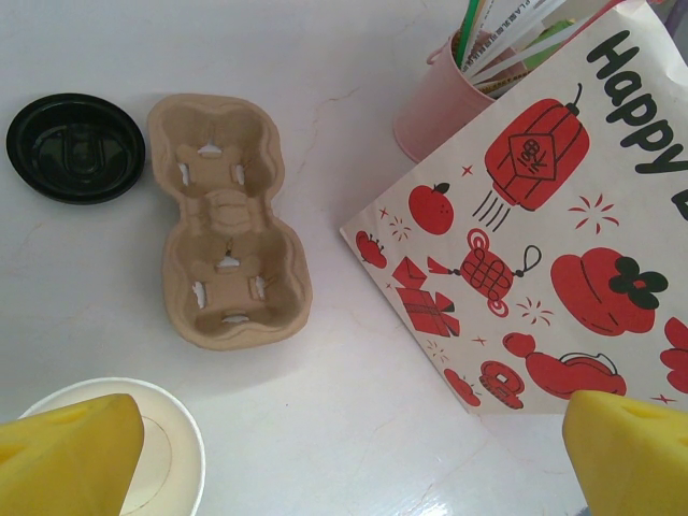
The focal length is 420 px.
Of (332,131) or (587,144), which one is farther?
(332,131)

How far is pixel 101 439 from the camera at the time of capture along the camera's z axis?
81 mm

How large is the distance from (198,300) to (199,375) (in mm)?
57

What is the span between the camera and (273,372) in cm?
33.5

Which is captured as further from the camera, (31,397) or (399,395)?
(399,395)

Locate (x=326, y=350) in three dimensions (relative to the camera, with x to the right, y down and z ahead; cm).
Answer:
(-1.5, 7.9, 35.7)

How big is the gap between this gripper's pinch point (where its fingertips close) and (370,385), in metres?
0.28

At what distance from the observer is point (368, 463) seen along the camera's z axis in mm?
336

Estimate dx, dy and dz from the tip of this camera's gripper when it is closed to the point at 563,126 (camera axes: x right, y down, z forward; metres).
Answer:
(0.104, -0.098, 0.109)

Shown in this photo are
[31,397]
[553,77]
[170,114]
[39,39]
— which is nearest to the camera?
[553,77]

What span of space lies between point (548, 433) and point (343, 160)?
341 mm

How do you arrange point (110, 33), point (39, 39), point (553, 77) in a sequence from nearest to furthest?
point (553, 77)
point (39, 39)
point (110, 33)

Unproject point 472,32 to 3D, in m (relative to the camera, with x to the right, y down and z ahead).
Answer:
(0.120, -0.211, 0.393)

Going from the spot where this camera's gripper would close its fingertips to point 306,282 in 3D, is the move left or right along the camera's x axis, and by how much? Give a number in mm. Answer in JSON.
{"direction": "left", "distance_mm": 30}

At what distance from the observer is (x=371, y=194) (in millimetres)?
436

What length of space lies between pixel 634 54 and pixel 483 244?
0.13m

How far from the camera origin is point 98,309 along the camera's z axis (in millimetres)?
304

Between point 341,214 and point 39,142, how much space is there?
0.830 ft

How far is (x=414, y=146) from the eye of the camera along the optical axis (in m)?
0.46

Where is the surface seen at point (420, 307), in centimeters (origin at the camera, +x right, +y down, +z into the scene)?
(6.4, 4.3, 35.8)

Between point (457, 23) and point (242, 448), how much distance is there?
2.017ft

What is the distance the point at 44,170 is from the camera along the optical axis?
1.033ft

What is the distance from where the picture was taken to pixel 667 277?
19.9 cm

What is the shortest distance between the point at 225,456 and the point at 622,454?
0.28m

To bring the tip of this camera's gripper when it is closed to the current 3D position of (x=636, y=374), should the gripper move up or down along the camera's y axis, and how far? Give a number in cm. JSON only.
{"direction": "down", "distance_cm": 3.4}

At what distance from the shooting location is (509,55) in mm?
425

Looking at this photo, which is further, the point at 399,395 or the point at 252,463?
the point at 399,395
